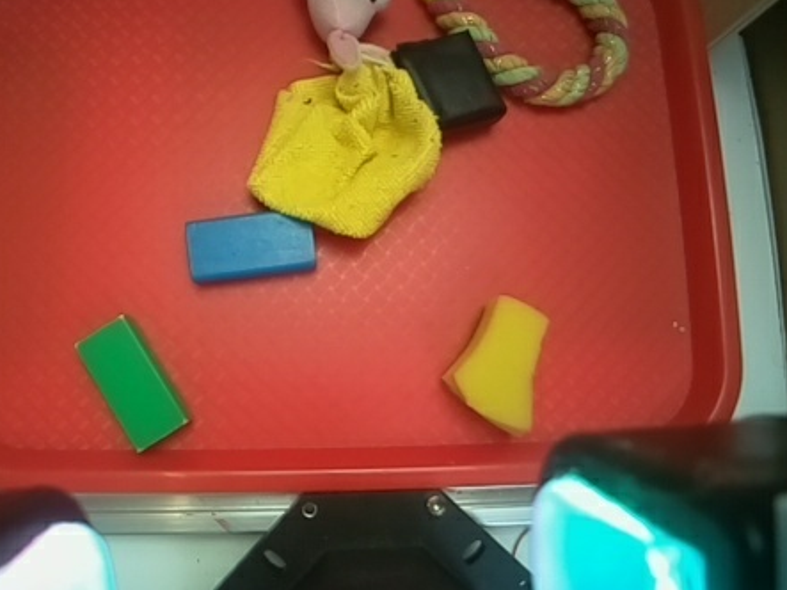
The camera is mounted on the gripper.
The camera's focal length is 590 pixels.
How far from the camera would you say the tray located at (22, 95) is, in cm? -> About 29.9 centimeters from the camera.
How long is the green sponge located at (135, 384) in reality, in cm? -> 5.9 centimeters, roughly.
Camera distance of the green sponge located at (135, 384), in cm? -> 27.3 centimeters.
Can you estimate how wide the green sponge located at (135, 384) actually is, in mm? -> That'd be about 31 millimeters.
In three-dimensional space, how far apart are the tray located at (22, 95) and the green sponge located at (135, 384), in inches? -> Close to 6.6 inches.
